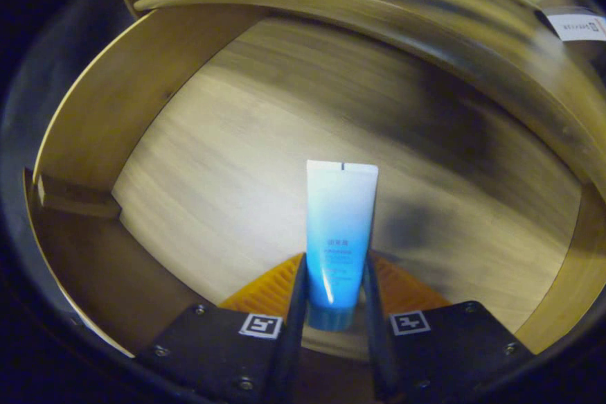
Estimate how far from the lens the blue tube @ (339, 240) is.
The blue tube @ (339, 240) sits about 12 cm away.
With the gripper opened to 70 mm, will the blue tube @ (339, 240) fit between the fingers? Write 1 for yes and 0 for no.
1
